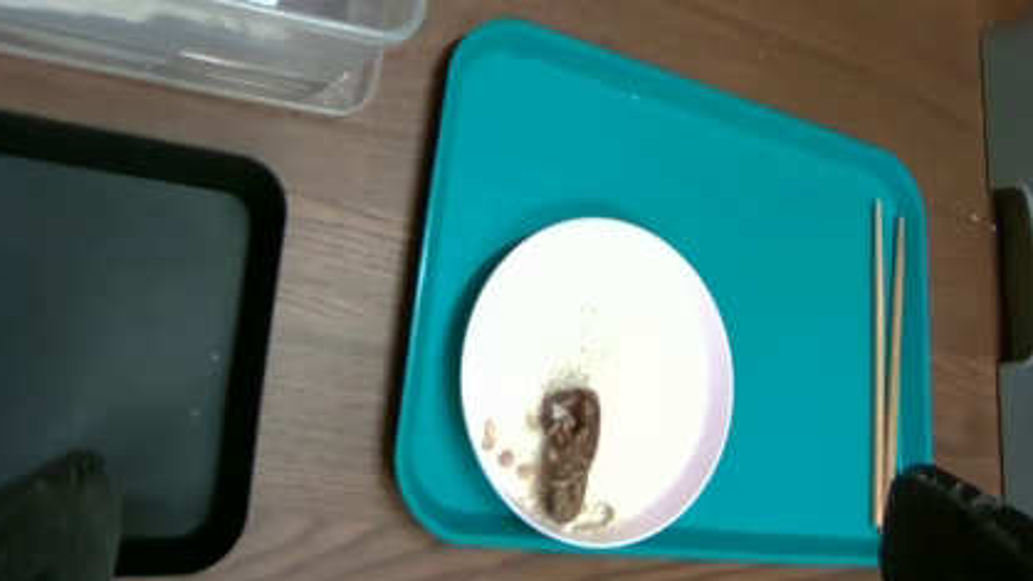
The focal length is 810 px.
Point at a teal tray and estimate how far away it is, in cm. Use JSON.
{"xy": [581, 134], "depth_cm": 51.3}
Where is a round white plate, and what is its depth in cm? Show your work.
Position in the image: (591, 302)
Endpoints: (598, 218), (598, 547)
Size in the image = 547 - 218 = 329 px
Real size ≈ 18.7 cm
Distance = focal length × real size / size in the image = 810 × 18.7 / 329 = 46.0 cm
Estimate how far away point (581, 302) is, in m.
0.480
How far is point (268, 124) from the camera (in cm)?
42.6
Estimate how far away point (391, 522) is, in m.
0.415
